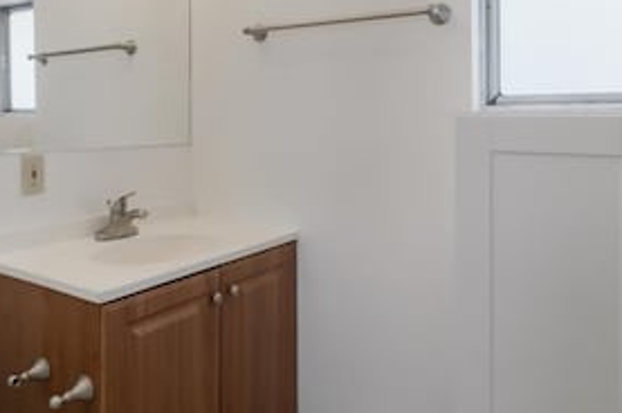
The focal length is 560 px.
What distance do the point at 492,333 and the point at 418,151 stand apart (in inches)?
20.6

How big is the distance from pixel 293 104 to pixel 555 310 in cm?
96

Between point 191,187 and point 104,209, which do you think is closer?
point 104,209

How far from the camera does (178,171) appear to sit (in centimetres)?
204

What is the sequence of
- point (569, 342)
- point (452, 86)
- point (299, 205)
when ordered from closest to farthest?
point (569, 342), point (452, 86), point (299, 205)

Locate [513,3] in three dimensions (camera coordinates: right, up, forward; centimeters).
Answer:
(58, 60, 161)

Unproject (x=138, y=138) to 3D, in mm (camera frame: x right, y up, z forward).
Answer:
(-595, 241, 1864)

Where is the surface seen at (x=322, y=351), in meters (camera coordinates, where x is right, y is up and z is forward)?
(0.02, -0.44, 1.91)

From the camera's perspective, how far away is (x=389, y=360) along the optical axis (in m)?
1.78

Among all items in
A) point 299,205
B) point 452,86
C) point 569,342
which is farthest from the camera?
point 299,205

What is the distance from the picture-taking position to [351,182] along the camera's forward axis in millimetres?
1749

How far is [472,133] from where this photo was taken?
1292 millimetres

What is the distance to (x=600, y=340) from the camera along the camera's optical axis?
1.23m

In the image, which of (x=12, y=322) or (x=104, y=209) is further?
(x=104, y=209)

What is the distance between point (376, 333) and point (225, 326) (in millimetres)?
463

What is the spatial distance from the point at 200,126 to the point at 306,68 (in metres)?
0.50

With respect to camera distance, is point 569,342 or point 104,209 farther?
point 104,209

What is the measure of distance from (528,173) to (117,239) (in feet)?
3.84

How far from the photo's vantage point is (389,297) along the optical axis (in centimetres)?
175

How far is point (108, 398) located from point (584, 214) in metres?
1.08

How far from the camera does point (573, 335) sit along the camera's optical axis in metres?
1.26

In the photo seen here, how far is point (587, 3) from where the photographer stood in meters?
1.52

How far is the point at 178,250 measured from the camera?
5.46 feet
